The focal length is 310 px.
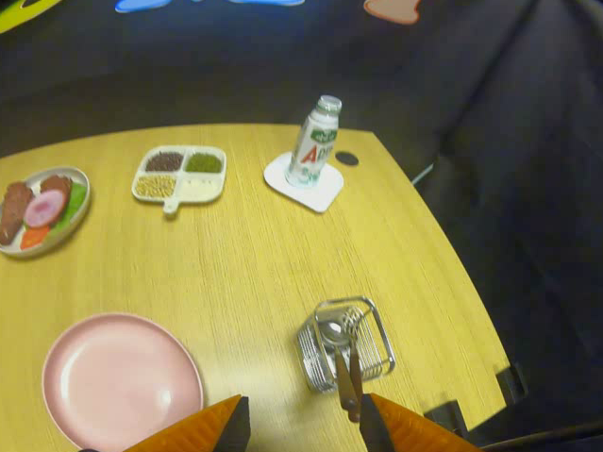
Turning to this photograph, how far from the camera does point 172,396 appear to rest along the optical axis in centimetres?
26.6

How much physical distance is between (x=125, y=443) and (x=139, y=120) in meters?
0.672

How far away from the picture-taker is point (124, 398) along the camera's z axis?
249mm

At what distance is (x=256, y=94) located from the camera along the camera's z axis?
62.6cm

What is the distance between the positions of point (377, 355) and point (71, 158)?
714 millimetres

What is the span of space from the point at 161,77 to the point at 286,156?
1.080 ft

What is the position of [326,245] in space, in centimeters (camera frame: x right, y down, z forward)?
(3.9, 3.6, 49.8)

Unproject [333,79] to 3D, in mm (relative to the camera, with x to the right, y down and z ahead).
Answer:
(68, -390, 635)

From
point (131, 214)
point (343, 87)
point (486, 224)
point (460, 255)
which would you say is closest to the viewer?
point (131, 214)

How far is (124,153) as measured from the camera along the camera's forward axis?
21.52 inches

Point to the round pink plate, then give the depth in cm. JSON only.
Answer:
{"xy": [122, 381], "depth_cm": 26.3}

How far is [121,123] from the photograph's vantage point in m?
0.569

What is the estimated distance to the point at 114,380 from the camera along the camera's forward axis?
0.261 m

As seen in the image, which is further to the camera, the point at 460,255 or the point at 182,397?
the point at 460,255

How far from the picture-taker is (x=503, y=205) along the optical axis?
0.691 meters

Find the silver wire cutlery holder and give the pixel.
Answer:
(343,339)

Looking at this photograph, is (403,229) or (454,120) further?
(454,120)

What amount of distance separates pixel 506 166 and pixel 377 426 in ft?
2.613

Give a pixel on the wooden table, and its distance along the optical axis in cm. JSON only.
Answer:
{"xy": [247, 251], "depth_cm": 45.0}

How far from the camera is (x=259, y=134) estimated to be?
0.692 m
